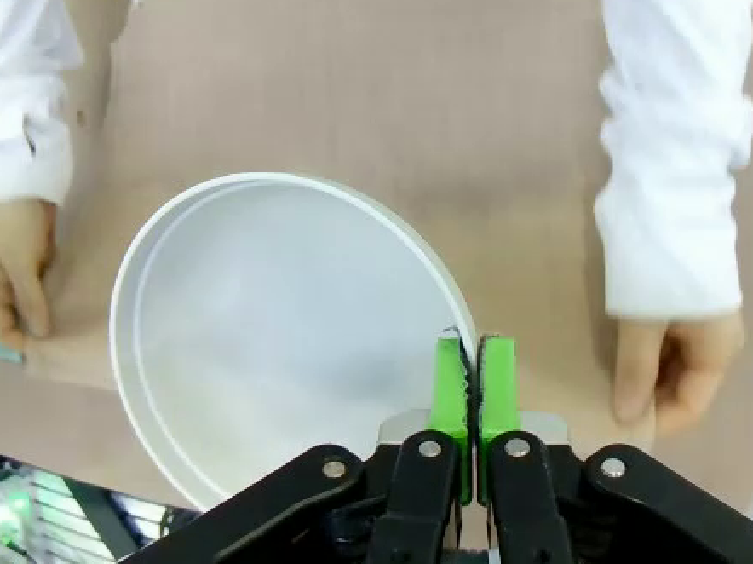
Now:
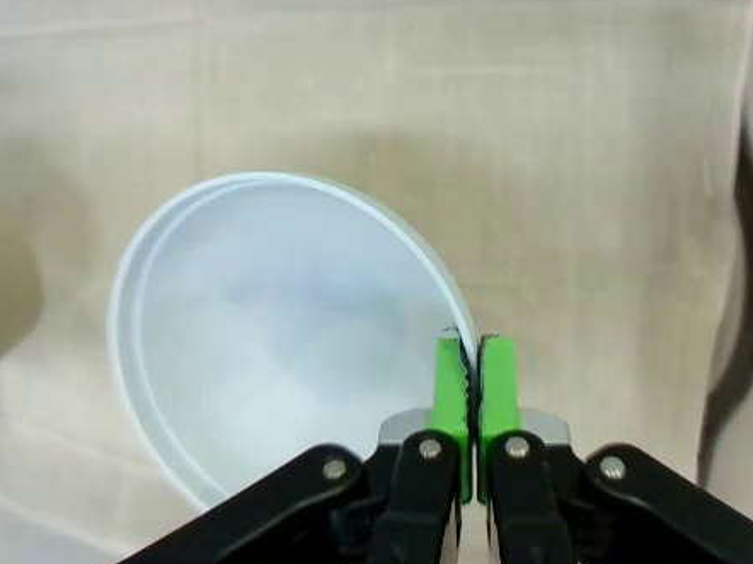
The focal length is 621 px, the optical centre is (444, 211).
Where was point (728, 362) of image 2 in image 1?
hidden
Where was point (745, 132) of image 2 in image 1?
hidden
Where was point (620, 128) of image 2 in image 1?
[596, 91]
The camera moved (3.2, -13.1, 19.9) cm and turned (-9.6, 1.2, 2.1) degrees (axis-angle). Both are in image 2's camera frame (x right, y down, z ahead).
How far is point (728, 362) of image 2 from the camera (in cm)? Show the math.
Same point in image 1: hidden, so can't triangulate
Depth ≈ 22.2 cm
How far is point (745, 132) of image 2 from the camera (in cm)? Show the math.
Same point in image 1: hidden, so can't triangulate
Depth ≈ 20.5 cm
